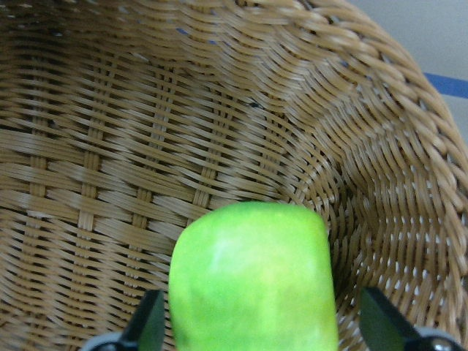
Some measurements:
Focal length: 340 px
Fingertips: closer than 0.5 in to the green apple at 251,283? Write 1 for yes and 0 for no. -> 0
